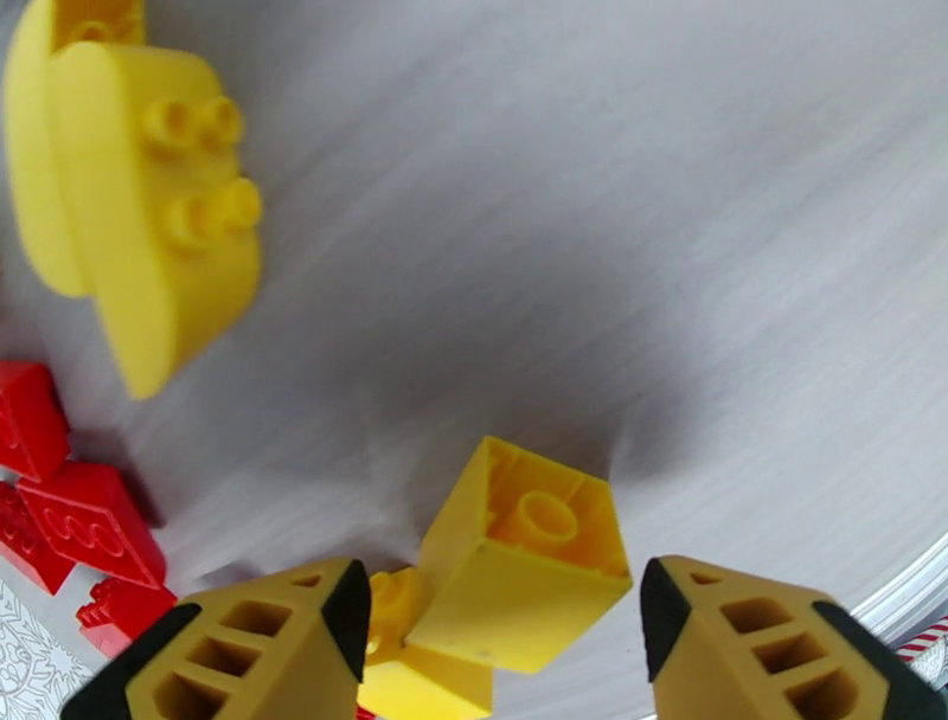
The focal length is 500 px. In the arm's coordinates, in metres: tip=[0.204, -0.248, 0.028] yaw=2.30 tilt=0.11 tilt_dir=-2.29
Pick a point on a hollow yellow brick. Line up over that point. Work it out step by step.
Hollow yellow brick: at (520, 557)
Going straight down, the gripper lands at: (502, 593)
Error right in the picture ≈ 0.002 m
Error up in the picture ≈ 0.019 m
Picture right, in the arm's axes = (cos(yaw), sin(yaw)) = (cos(2.30), sin(2.30)) = (-0.666, 0.746)
Picture up, in the arm's axes = (-sin(yaw), cos(yaw)) = (-0.746, -0.666)
Move = error right × picture right + error up × picture up = 0.002 × (-0.666, 0.746) + 0.019 × (-0.746, -0.666) = (-0.016, -0.011) m
Target = tip + move = (0.204, -0.248) + (-0.016, -0.011) = (0.188, -0.259) m
Length of the move = √((-0.016)² + (-0.011)²) = 0.019 m
Lined up before moving (within 0.02 m)? 0.019 < 0.02, so yes
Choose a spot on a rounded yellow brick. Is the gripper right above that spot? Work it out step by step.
Rounded yellow brick: at (155, 201)
Going straight down, the gripper lands at: (502, 593)
Error right in the picture ≈ -0.050 m
Error up in the picture ≈ 0.077 m
Picture right, in the arm's axes = (cos(yaw), sin(yaw)) = (cos(2.30), sin(2.30)) = (-0.666, 0.746)
Picture up, in the arm's axes = (-sin(yaw), cos(yaw)) = (-0.746, -0.666)
Move = error right × picture right + error up × picture up = -0.050 × (-0.666, 0.746) + 0.077 × (-0.746, -0.666) = (-0.024, -0.089) m
Target = tip + move = (0.204, -0.248) + (-0.024, -0.089) = (0.180, -0.337) m
Length of the move = √((-0.024)² + (-0.089)²) = 0.092 m
Lined up (within 0.02 m)? 0.092 ≥ 0.02, so no
